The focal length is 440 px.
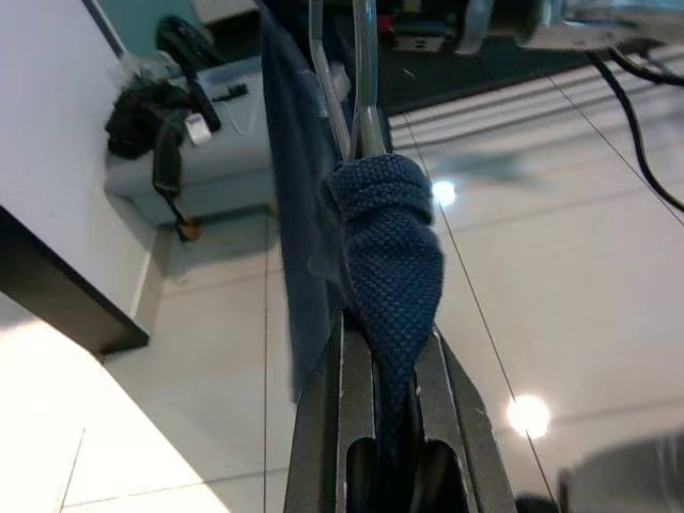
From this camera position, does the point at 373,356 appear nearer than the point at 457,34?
Yes

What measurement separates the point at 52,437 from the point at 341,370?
1.219 meters

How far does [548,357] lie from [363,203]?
0.998m

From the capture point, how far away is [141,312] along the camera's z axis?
43.83 inches

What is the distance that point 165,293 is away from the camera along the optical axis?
122.6 centimetres

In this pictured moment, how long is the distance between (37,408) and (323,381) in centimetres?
127.3

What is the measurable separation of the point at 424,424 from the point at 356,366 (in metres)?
0.015

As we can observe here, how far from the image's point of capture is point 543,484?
31.45 inches

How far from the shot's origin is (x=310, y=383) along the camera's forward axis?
75 millimetres

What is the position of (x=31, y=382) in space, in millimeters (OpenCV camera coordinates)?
(-799, 325, 1094)

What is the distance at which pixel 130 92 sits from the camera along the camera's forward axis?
1076 millimetres

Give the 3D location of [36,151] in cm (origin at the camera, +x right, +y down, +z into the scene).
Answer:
(-65.7, -22.0, 91.5)

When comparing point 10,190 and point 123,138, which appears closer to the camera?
point 10,190

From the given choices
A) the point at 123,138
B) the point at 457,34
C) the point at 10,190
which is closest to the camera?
the point at 457,34

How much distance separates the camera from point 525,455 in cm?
83.5

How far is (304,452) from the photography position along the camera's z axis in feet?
0.213

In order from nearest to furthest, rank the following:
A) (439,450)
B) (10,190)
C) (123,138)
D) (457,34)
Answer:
(439,450)
(457,34)
(10,190)
(123,138)

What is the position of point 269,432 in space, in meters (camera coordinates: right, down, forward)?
(-0.166, 0.391, 0.948)

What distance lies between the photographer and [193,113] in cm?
117.5

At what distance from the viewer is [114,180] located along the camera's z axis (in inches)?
42.97

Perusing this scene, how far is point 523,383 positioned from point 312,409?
97.0 cm

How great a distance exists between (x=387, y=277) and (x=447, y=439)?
0.096ft
